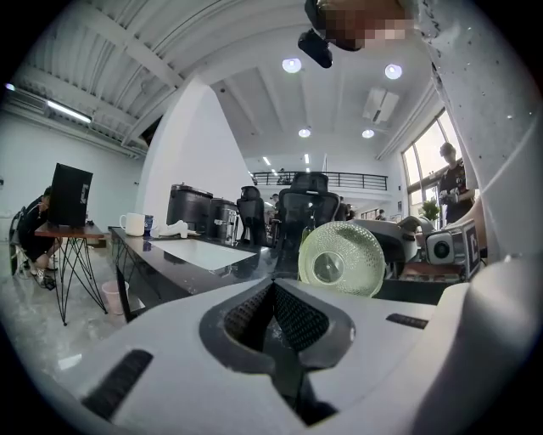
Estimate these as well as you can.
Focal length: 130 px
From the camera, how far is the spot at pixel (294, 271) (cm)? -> 34.6 cm.
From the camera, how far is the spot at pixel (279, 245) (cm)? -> 113.5 cm.
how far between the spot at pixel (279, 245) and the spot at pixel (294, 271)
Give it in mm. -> 795 mm.
